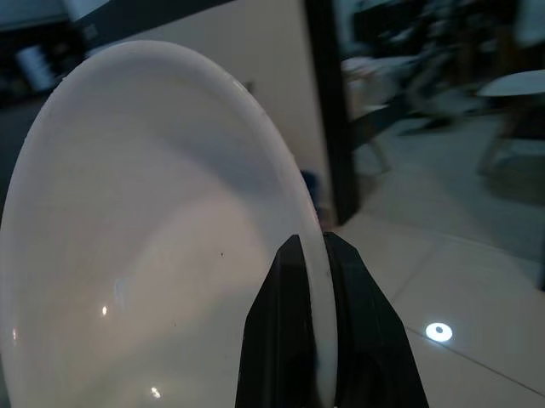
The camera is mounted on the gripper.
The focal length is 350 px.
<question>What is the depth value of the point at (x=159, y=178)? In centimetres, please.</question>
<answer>13.2 centimetres.</answer>
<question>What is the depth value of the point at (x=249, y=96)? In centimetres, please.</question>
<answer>8.0 centimetres.</answer>
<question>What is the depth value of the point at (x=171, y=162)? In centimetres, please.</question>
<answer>12.7 centimetres.</answer>
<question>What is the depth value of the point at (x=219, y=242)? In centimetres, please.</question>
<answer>12.3 centimetres.</answer>
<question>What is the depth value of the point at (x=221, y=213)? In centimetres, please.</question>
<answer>12.2 centimetres.</answer>
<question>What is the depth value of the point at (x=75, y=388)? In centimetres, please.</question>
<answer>13.4 centimetres.</answer>
